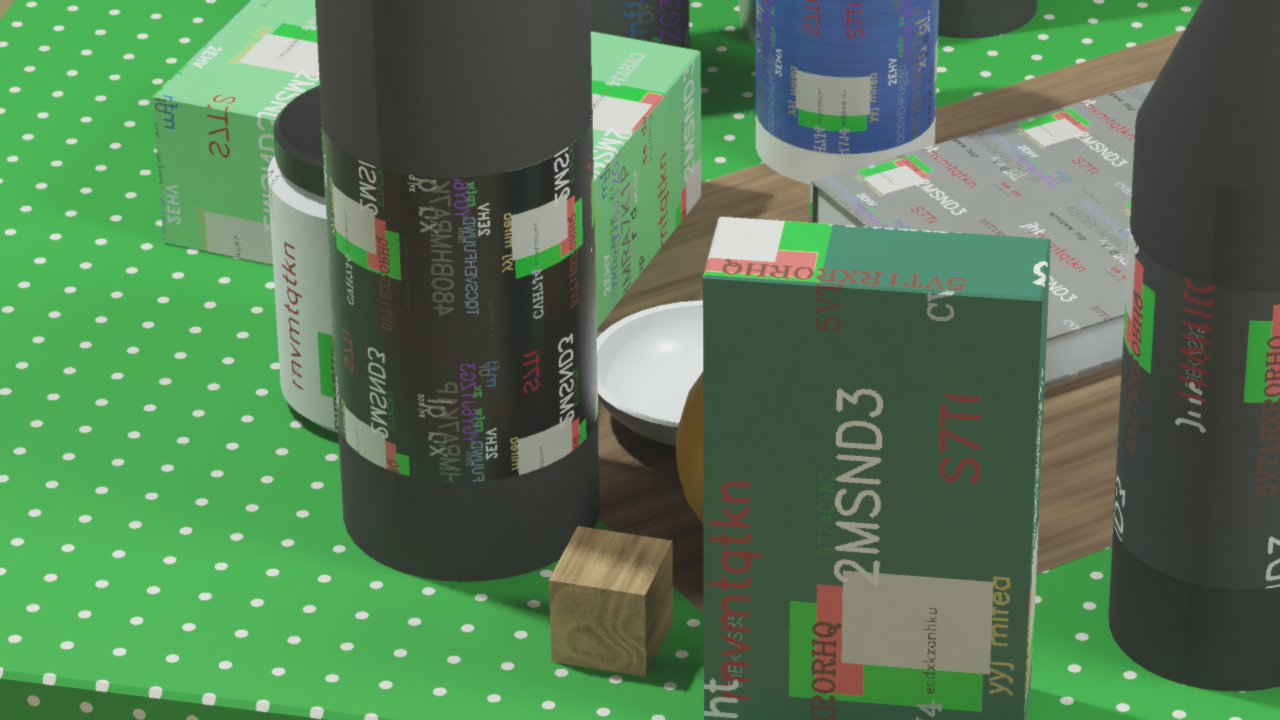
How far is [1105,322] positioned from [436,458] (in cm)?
27.0

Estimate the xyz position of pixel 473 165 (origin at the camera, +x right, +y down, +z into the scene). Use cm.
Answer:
(-5.3, -6.1, 140.9)

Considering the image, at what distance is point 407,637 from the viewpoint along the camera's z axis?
1466 mm

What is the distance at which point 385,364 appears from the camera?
145.6 centimetres

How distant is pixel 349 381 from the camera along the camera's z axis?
4.842ft

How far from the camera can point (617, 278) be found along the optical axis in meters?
1.638

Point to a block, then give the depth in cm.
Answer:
(611, 601), 143.4 cm

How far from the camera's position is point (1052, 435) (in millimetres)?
1566

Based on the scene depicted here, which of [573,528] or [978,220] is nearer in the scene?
[573,528]

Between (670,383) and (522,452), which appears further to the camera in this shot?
(670,383)

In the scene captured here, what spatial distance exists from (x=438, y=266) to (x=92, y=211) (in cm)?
31.5

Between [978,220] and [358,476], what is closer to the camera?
[358,476]

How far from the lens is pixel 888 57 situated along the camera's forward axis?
1.689 m

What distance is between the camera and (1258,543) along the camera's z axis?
140.6 cm

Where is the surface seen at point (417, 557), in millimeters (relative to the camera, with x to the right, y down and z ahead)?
(-74, 66, 1491)

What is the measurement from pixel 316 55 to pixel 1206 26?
0.443 metres

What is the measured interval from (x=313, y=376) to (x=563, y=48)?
20.3 centimetres

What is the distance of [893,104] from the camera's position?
1701 millimetres
